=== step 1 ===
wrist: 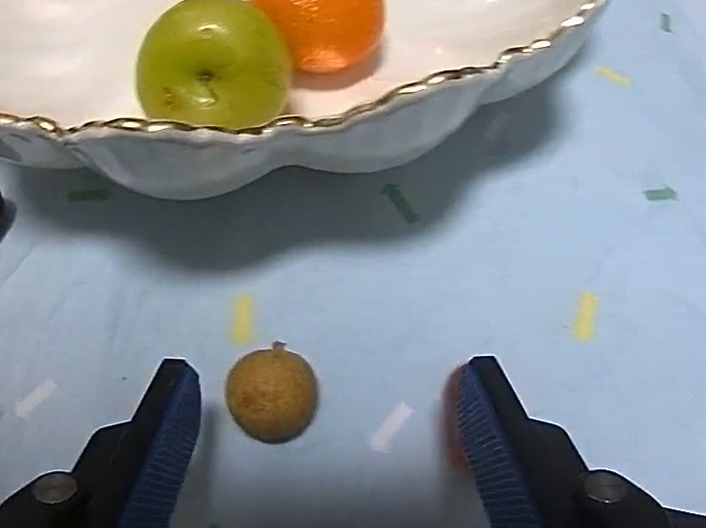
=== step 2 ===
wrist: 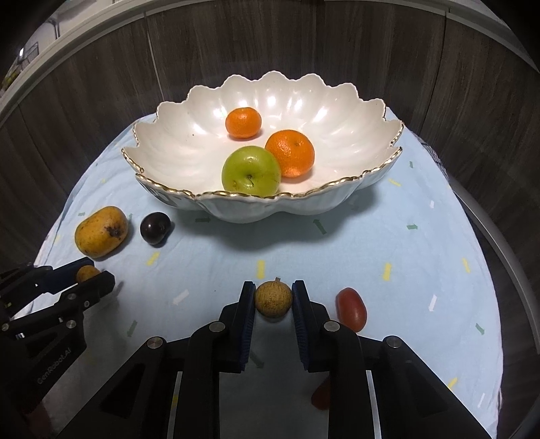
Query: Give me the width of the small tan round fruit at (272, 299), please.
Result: 2 cm
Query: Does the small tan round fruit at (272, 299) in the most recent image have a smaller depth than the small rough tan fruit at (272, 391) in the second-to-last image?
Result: yes
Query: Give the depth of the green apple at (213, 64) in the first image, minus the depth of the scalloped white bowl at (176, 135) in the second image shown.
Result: -7 cm
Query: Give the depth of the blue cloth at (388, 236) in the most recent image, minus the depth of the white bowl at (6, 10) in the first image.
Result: -7 cm
